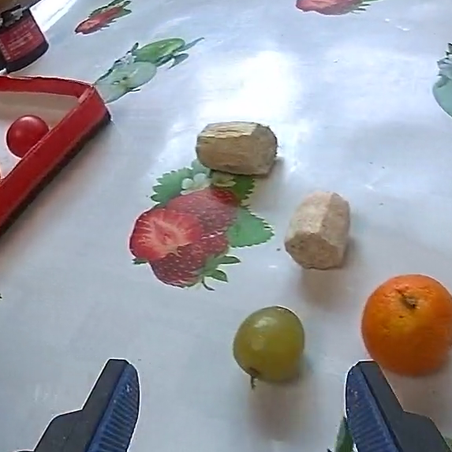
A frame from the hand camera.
Going from the orange near (409,323) to the red-rimmed tray near (3,199) in camera left/right, up/down and forward/back terms: 8 inches to the left, 2 inches up and 5 inches forward.
The displacement taking the orange near (409,323) to the green grape near (268,343), expressed in the camera's left/right, up/down and forward/back, is 2 inches to the left, 0 inches down and 1 inch forward.
